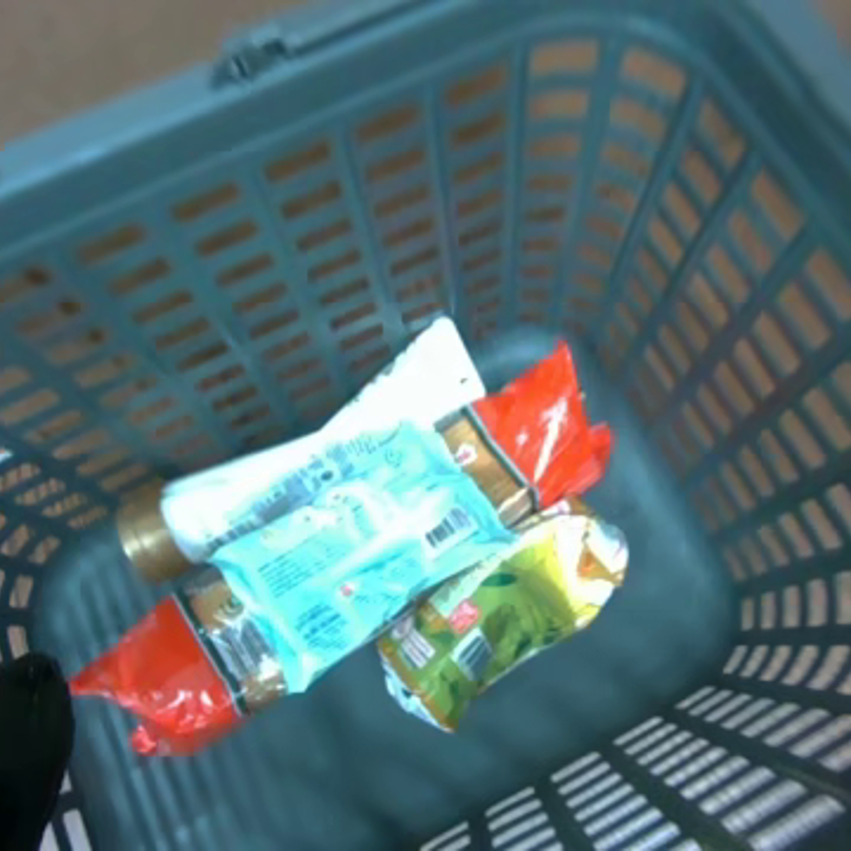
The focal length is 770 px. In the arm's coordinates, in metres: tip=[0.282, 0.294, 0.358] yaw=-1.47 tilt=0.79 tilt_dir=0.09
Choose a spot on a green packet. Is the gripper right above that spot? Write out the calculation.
Green packet: pixel (530, 594)
Spot straight below the gripper: (455, 697)
Error right in the image ≈ 0.037 m
Error up in the image ≈ 0.050 m
Image right, in the arm's axes = (cos(yaw), sin(yaw)) = (cos(-1.47), sin(-1.47)) = (0.101, -0.995)
Image up, in the arm's axes = (-sin(yaw), cos(yaw)) = (0.995, 0.101)
Move = error right × image right + error up × image up = 0.037 × (0.101, -0.995) + 0.050 × (0.995, 0.101) = (0.053, -0.032) m
Target = tip + move = (0.282, 0.294) + (0.053, -0.032) = (0.335, 0.262) m
Distance to move = √(0.053² + (-0.032)²) = 0.062 m
Lined up (within 0.02 m)? 0.062 ≥ 0.02, so no
